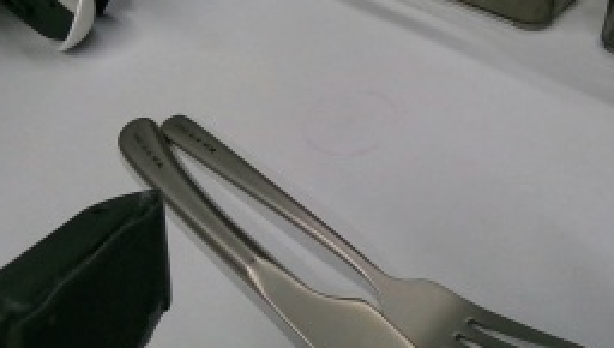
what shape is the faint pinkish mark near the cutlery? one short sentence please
it's roughly a circle, like a thin ring.

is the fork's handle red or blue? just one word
silver

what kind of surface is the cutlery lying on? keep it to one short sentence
it's lying on a plain, whitish flat surface.

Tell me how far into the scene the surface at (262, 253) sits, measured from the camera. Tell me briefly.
I'd say 18.0cm.

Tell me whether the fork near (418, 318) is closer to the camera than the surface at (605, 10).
yes

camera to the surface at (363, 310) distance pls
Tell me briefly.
About 15.6cm.

